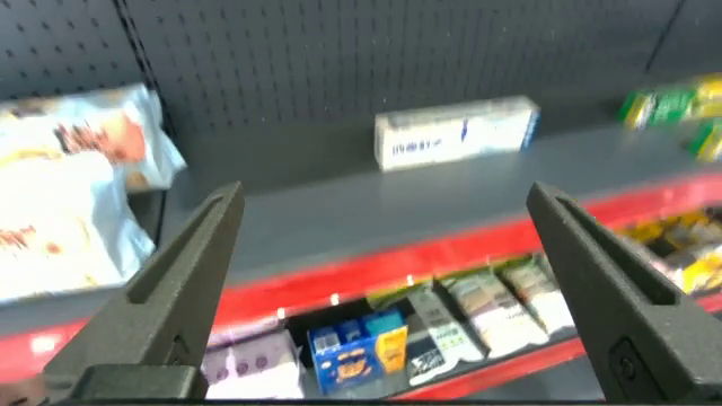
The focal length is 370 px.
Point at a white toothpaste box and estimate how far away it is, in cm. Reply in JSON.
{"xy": [440, 134], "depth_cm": 47.6}
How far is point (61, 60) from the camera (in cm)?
46.6
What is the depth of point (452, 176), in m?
0.479
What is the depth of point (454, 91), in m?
0.648
